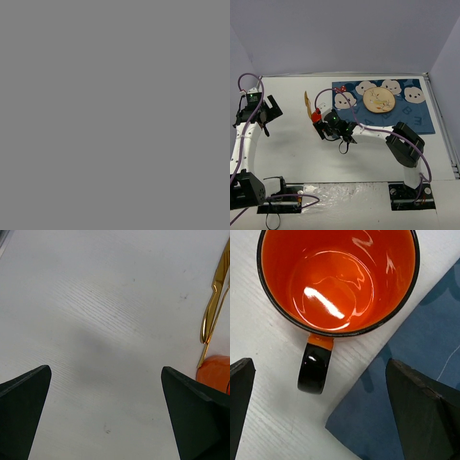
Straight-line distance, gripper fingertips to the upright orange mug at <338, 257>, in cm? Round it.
10

